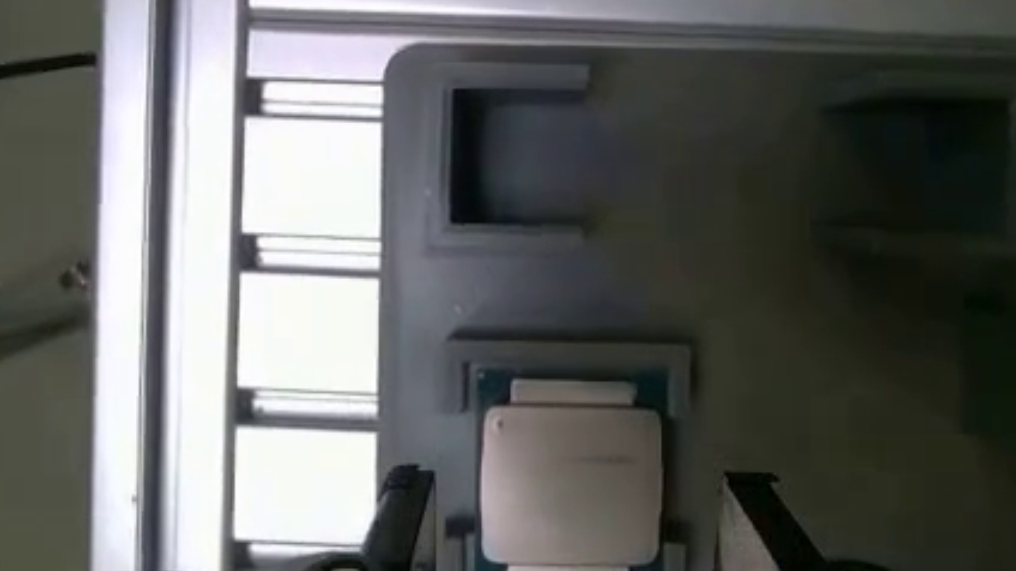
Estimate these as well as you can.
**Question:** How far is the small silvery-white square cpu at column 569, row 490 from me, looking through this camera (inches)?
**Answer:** The camera sees the small silvery-white square cpu at column 569, row 490 at a depth of 8.7 in.

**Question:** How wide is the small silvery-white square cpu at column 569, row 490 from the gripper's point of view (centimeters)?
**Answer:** The small silvery-white square cpu at column 569, row 490 is roughly 4.2 cm across.

